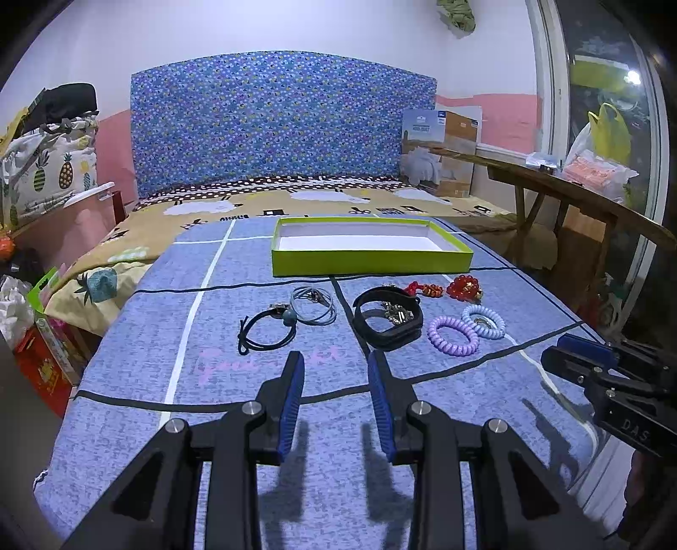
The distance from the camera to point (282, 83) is 44 inches.
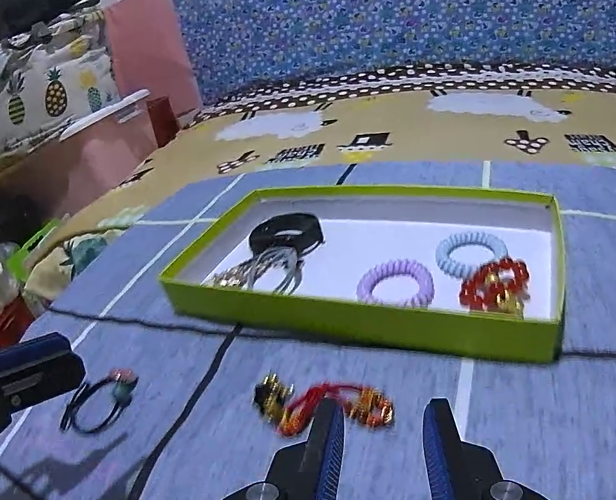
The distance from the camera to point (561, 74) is 42 inches.
